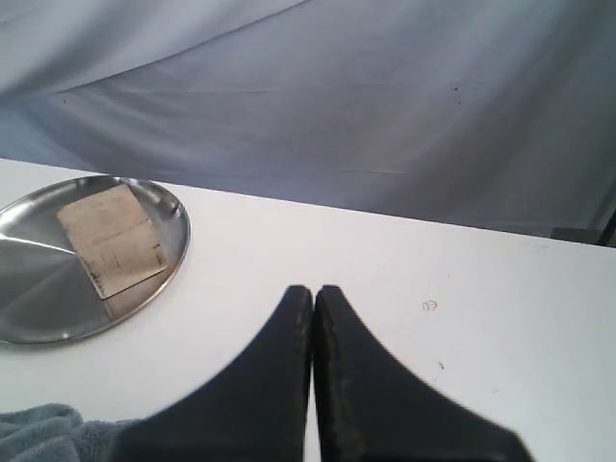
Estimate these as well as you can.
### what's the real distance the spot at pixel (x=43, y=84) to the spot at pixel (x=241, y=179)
~538 millimetres

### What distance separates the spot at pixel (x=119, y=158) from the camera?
~1331 millimetres

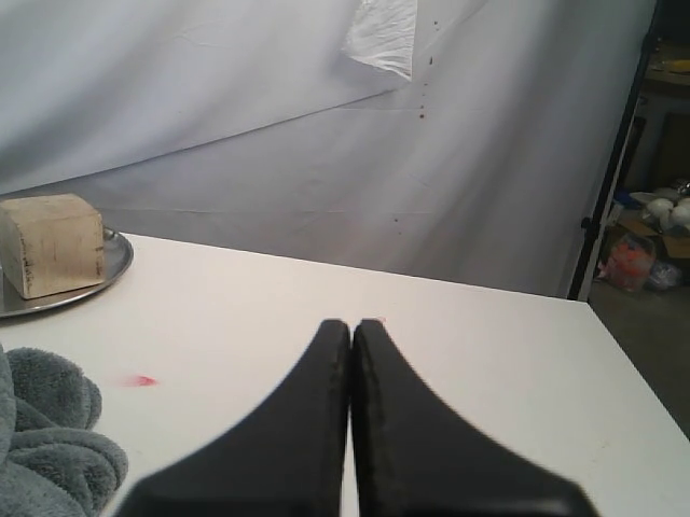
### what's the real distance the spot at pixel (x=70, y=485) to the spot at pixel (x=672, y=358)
~2357 millimetres

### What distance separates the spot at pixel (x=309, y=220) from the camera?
~1256 millimetres

